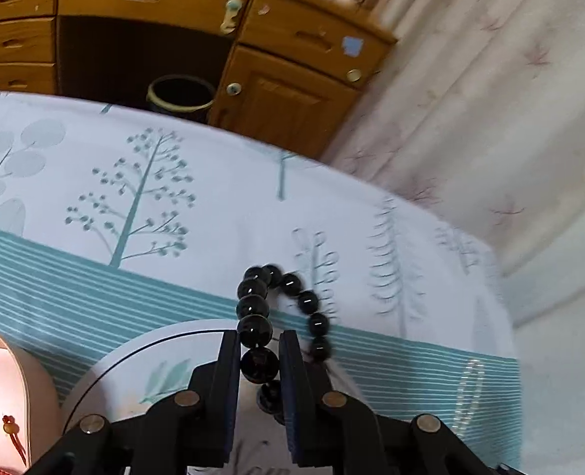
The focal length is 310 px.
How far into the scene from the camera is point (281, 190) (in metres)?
0.239

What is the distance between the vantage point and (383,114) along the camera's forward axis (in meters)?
0.636

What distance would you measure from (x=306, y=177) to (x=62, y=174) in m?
0.192

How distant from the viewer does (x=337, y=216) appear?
0.250m

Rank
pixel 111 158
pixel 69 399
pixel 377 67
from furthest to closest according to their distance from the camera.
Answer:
pixel 377 67, pixel 111 158, pixel 69 399

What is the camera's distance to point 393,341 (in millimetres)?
209

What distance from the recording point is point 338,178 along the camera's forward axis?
278mm

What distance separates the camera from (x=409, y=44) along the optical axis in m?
0.575

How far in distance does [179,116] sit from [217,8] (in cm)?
40.9

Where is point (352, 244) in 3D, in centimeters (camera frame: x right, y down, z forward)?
(4.7, 0.5, 24.1)

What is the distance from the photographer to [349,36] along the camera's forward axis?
60.1 cm

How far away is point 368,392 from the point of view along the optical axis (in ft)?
0.590

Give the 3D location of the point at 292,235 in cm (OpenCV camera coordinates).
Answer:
(0.0, -0.1, 21.9)

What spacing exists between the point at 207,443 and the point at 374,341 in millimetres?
164

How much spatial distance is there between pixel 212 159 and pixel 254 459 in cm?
20.6

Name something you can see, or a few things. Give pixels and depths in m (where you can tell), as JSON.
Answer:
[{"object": "wooden desk", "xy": [156, 23], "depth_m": 0.550}, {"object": "round white plate", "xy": [156, 374], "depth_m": 0.134}, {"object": "dark bin", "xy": [181, 96], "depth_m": 0.944}, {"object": "cloth", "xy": [105, 183], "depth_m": 0.178}, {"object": "pink tray", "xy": [5, 374], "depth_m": 0.092}, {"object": "black bead bracelet", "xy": [256, 309]}]

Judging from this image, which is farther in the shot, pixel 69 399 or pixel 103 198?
pixel 103 198

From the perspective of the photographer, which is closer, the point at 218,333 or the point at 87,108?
the point at 218,333
